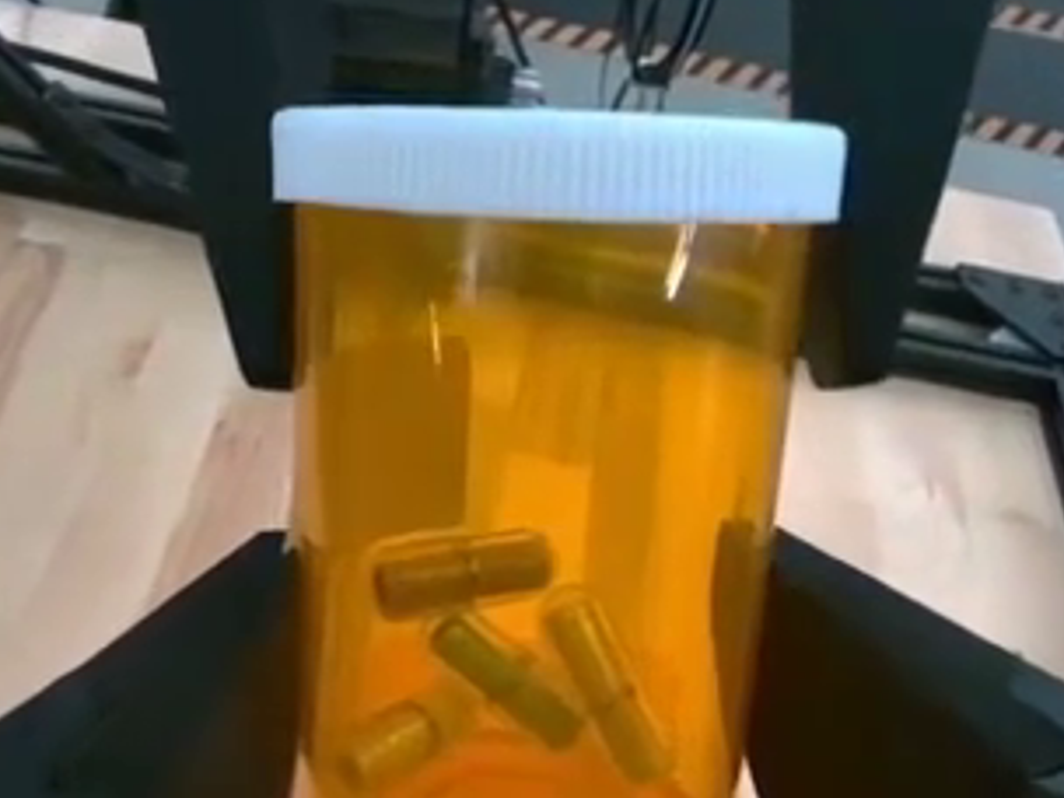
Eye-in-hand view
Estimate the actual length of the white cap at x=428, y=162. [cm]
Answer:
4.3 cm
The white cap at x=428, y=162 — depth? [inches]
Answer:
3.2 in
